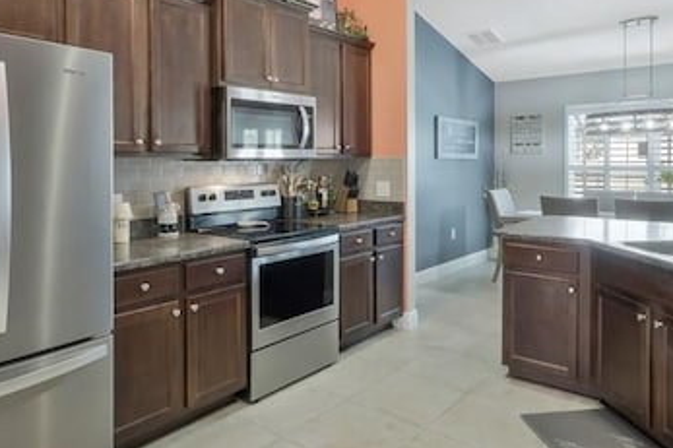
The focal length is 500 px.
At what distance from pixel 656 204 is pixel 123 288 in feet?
16.0

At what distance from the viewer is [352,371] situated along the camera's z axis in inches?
131

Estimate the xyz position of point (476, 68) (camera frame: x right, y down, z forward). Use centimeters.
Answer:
(190, -212, 651)

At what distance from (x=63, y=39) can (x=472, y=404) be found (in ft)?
9.20

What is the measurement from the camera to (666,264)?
218 centimetres

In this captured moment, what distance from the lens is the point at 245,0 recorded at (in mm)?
3043

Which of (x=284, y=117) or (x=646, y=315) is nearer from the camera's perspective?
(x=646, y=315)

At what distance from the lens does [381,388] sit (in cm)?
309

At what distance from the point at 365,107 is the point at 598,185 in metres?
4.09

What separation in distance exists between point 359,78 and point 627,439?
2.98 metres

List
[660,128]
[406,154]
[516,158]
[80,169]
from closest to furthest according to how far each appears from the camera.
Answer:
[80,169]
[406,154]
[660,128]
[516,158]

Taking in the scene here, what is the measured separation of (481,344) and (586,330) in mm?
1043

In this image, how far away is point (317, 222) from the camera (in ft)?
11.7

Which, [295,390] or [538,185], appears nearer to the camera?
[295,390]

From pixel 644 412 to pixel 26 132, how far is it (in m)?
2.85

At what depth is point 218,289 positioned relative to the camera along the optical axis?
8.72 feet

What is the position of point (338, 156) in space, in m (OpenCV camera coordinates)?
(0.02, -0.56, 3.90)

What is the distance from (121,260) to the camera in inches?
90.0

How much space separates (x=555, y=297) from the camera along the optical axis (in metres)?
2.92

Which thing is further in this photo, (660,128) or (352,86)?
(660,128)

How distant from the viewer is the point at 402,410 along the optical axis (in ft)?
9.28

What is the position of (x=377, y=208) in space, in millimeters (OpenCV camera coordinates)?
(344, -152, 4110)

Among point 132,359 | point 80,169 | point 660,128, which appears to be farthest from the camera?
point 660,128
